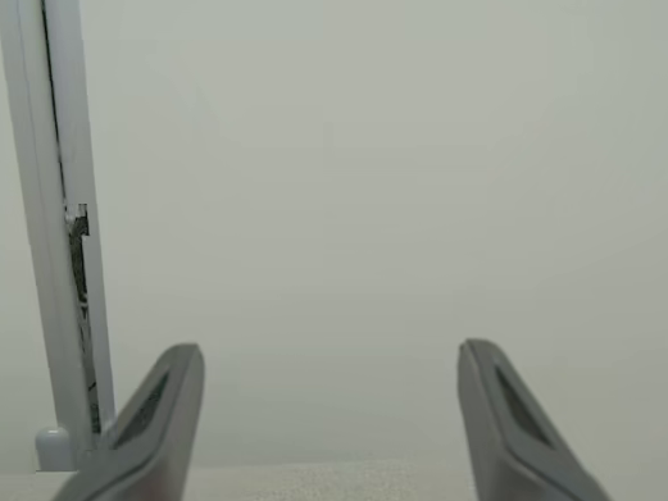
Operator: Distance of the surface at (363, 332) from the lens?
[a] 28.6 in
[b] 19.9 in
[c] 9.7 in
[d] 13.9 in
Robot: a
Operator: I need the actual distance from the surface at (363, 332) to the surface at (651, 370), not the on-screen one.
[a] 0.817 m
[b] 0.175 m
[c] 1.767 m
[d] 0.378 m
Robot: d
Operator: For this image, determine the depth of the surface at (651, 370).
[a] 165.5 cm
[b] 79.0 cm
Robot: b
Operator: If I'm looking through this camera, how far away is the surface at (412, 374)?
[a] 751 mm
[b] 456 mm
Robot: a
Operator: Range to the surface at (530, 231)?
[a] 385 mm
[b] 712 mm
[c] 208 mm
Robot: b
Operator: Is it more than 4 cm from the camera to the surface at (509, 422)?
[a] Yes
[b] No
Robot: a
